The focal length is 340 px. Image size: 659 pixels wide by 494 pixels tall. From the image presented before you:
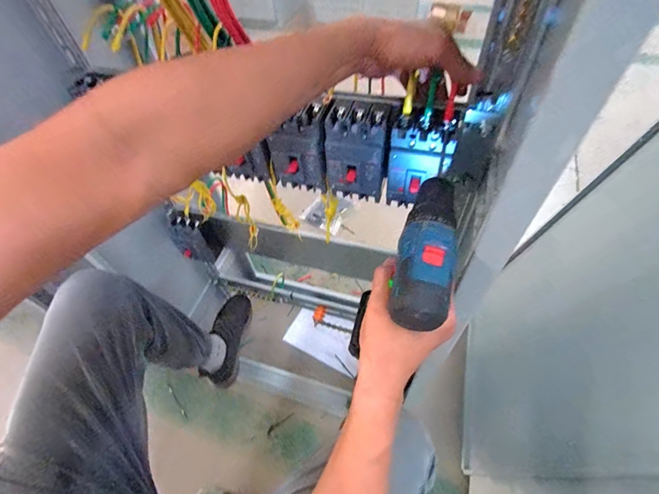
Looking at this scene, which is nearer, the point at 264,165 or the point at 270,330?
the point at 264,165

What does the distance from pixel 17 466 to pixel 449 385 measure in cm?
107.5

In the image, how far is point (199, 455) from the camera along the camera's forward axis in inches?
43.75

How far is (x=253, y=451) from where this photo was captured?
106.0 centimetres

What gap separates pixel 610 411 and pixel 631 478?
0.411 ft

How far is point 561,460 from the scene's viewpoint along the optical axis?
66.8cm

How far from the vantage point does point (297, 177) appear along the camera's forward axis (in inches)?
19.88

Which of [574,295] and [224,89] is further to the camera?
[574,295]

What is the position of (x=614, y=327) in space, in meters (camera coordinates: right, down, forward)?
(0.590, 0.166, 0.704)

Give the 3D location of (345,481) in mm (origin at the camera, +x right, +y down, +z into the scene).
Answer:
(14, 208, 300)

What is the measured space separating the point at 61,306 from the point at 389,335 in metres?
0.541

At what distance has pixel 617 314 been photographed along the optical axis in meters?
0.706

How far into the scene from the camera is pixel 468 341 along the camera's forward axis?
113.4 cm

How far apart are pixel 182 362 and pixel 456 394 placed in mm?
842

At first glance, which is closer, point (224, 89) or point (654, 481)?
point (224, 89)

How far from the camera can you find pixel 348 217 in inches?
62.83

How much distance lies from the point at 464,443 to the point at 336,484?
34.58 inches

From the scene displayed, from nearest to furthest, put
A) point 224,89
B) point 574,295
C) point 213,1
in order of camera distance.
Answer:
point 224,89
point 213,1
point 574,295

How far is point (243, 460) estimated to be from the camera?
1058mm

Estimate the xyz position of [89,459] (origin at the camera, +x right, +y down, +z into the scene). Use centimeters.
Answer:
(-34.0, 30.1, 48.0)

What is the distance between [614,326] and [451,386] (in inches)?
21.58

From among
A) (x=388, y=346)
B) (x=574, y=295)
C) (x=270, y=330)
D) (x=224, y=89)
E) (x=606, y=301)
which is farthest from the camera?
(x=270, y=330)

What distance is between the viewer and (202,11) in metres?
0.396
